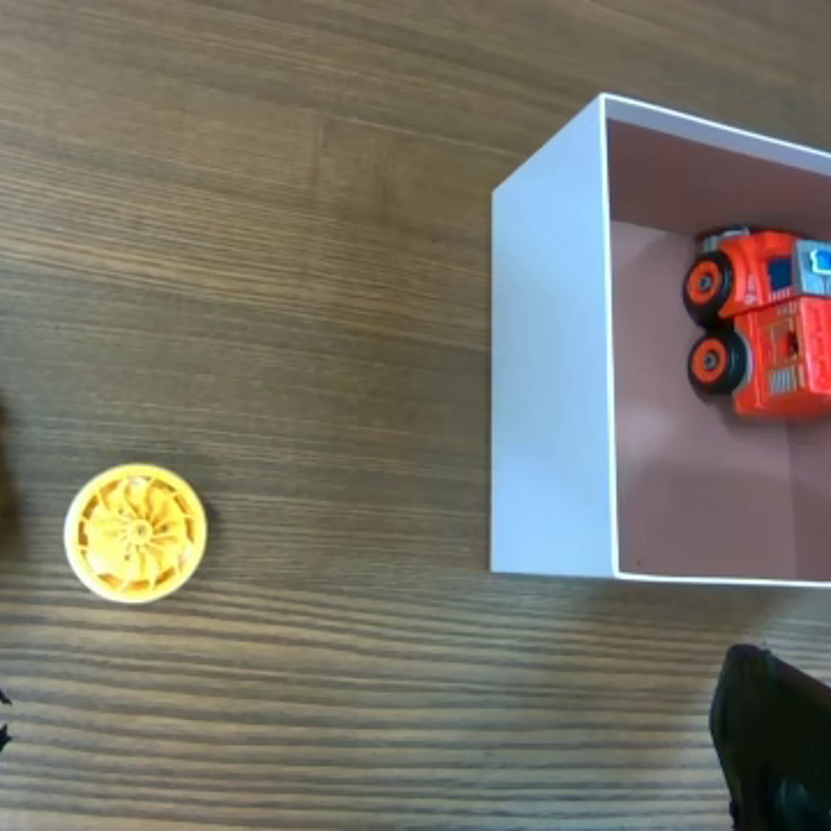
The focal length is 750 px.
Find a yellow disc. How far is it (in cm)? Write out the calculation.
Position in the image: (135, 518)
Edges: (65, 533), (206, 533)
Size in the image = 206 - 65 = 141 px
Physical size ≈ 5.0 cm
Distance = focal length × physical size / size in the image = 750 × 5.0 / 141 = 26.6 cm
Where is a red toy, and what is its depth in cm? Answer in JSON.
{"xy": [776, 287], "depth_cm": 35.7}
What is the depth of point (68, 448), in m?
0.297
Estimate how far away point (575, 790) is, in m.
0.342
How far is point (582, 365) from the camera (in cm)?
28.9
